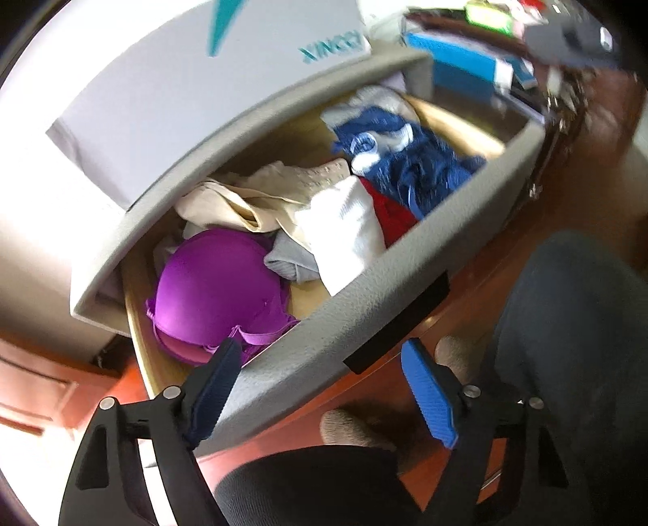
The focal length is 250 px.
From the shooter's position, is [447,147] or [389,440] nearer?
[447,147]

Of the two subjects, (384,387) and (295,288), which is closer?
(295,288)

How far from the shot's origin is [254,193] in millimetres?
228

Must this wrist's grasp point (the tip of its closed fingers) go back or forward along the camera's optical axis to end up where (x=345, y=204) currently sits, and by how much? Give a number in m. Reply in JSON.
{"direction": "forward", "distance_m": 0.058}

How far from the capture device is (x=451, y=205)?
0.138 meters

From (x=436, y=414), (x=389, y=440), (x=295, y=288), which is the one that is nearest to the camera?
(x=436, y=414)

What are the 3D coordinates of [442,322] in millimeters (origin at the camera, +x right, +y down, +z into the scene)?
(335, 133, 633)

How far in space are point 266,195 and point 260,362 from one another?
168 mm

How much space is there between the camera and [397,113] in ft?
0.777

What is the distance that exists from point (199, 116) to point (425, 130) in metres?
0.224

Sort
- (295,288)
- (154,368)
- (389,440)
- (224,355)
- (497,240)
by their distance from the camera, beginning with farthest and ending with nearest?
1. (497,240)
2. (389,440)
3. (295,288)
4. (154,368)
5. (224,355)

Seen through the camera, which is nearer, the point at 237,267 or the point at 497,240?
the point at 237,267

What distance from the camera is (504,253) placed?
0.663 m

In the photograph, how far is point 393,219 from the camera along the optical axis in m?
0.212

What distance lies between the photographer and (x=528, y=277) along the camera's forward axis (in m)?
0.195

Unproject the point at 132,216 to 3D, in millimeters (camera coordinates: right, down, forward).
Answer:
(-172, -53, 174)

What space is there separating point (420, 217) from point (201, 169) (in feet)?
0.621

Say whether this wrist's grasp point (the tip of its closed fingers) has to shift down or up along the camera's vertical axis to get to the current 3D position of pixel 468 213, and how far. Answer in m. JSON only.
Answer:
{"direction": "up", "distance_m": 0.073}

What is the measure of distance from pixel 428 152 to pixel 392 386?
0.580 meters

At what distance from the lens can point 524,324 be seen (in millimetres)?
187

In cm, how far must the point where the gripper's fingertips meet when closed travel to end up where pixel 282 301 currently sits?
11.8

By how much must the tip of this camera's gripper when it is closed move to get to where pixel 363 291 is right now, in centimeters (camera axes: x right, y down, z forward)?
(2.2, -2.6, 0.0)

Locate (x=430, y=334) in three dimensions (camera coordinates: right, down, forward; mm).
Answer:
(296, 164, 629)

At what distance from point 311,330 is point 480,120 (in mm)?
469

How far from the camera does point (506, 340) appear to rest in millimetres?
213

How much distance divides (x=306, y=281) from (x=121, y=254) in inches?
7.38

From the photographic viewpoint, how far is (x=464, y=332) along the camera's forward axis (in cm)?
60.7
